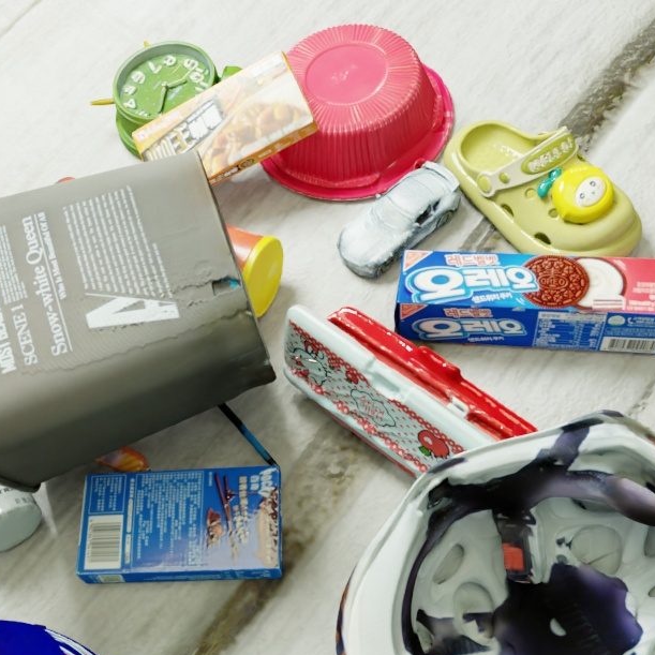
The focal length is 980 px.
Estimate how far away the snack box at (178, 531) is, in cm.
76.4
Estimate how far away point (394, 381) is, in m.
0.696
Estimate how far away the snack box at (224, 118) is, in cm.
87.3
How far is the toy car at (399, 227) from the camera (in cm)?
85.5
